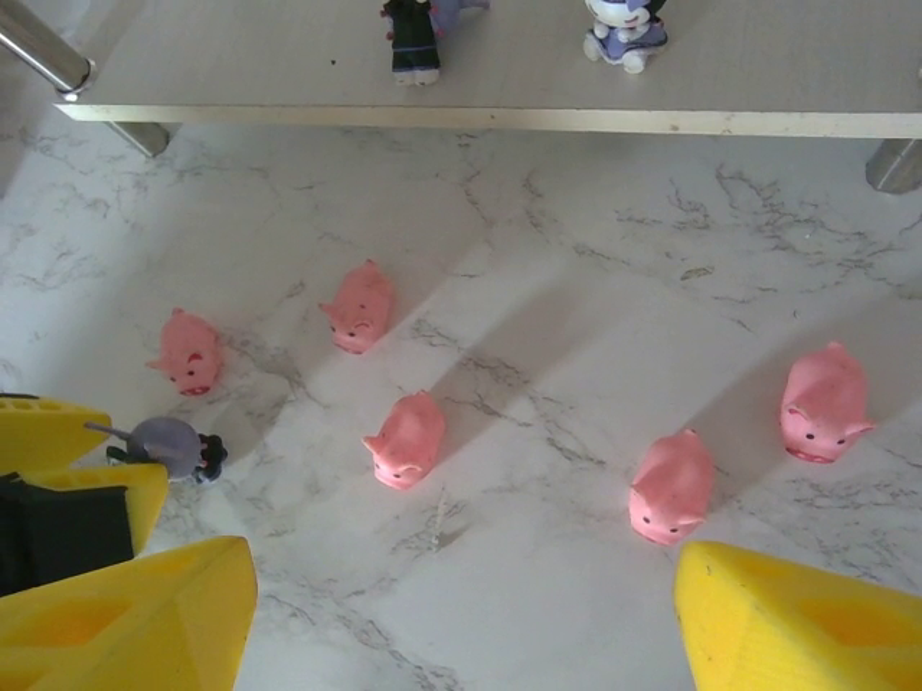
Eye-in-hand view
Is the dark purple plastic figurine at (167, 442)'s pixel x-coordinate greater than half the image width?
no
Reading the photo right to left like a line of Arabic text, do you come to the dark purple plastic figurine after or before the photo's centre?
after
